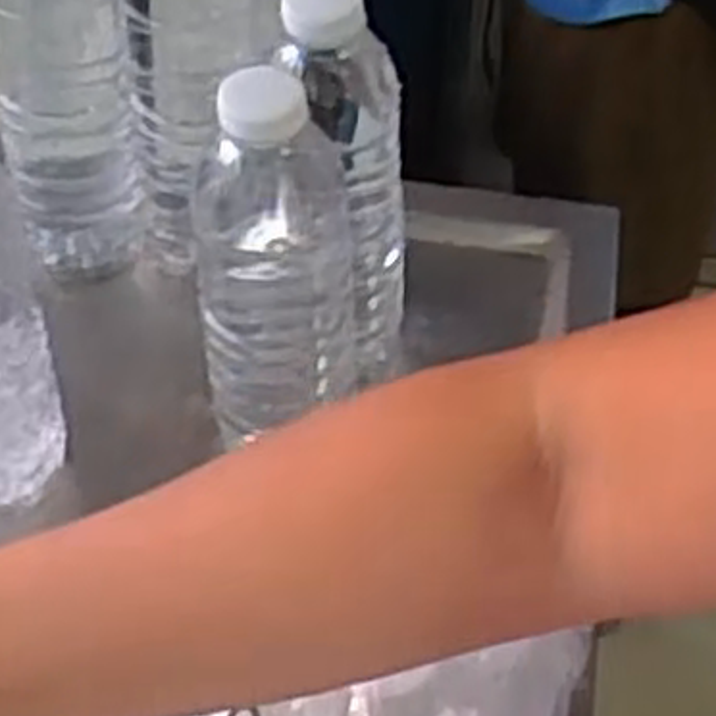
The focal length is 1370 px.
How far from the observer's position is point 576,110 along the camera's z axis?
3.239ft

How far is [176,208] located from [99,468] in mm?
135

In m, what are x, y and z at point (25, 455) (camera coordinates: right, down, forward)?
(-0.136, 0.039, 0.592)

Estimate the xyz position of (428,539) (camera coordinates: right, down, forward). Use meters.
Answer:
(0.021, 0.051, 0.400)

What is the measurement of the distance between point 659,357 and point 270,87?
0.193m

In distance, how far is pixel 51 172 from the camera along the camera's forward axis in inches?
26.04

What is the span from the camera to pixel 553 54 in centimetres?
98.1

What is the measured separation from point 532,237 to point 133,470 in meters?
0.240

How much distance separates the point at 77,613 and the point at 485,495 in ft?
0.398

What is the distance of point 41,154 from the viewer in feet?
2.139

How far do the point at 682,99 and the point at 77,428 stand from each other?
1.899 feet

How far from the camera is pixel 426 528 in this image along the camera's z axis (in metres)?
0.400

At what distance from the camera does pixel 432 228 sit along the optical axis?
73.2 centimetres

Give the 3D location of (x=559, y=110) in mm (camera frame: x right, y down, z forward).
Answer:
(147, -181, 986)

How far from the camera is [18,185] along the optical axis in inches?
26.47

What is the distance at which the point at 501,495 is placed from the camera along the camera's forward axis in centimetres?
39.3

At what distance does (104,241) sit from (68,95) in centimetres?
8.5

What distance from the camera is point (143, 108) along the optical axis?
2.136 ft
